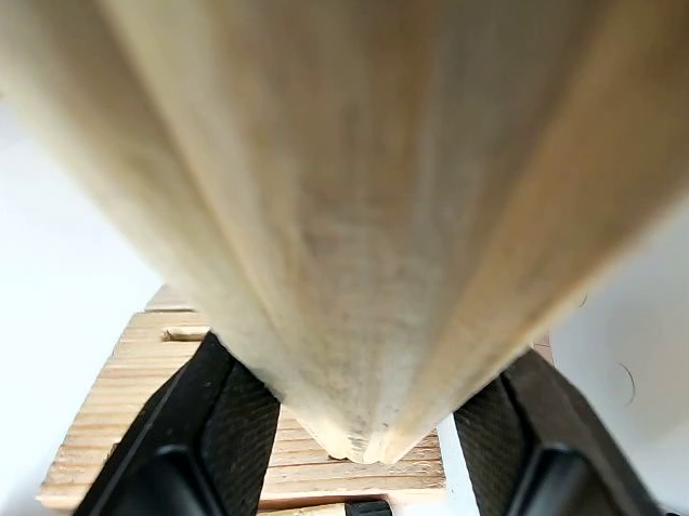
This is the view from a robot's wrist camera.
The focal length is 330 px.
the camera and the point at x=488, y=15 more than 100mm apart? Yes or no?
No.
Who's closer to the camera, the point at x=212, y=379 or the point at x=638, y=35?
point at x=638, y=35
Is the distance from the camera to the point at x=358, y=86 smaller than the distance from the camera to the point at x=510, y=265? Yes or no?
Yes.
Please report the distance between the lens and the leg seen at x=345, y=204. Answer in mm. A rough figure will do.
54
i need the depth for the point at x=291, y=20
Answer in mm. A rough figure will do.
47
